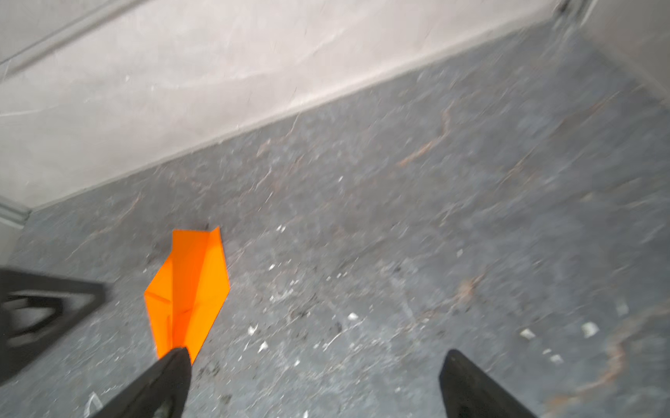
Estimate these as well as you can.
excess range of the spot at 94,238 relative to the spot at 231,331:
14.1 centimeters
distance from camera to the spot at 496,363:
24.7 centimeters
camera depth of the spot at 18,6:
31.7 centimeters
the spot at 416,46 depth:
45.2 centimeters
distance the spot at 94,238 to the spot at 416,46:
66.3 centimeters
